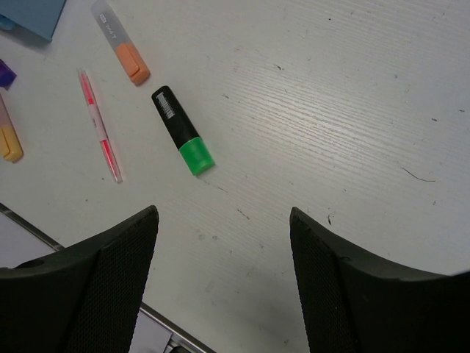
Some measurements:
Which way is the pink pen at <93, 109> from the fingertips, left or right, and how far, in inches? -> 6.6 inches left
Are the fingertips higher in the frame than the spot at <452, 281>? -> yes
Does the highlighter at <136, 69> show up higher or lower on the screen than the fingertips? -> higher
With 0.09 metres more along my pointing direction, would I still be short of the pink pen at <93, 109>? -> yes
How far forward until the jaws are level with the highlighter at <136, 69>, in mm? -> approx. 215 millimetres
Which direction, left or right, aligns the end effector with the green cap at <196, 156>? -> left
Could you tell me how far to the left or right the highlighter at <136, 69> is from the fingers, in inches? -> 4.2 inches left
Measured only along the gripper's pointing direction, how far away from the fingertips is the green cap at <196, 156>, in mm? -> approx. 125 millimetres
